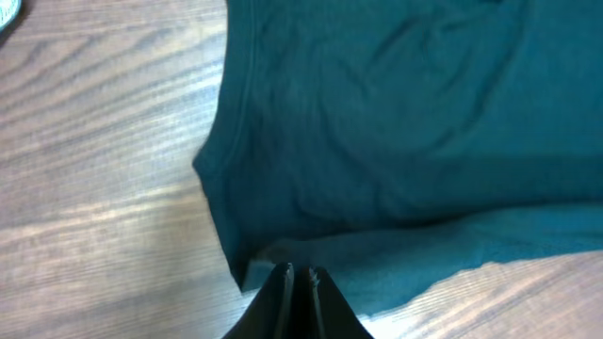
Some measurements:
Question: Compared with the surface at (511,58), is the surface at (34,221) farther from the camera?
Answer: nope

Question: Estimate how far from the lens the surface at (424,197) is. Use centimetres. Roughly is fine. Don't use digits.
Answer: twenty-seven centimetres

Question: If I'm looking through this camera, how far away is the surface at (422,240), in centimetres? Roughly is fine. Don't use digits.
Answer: twenty-six centimetres

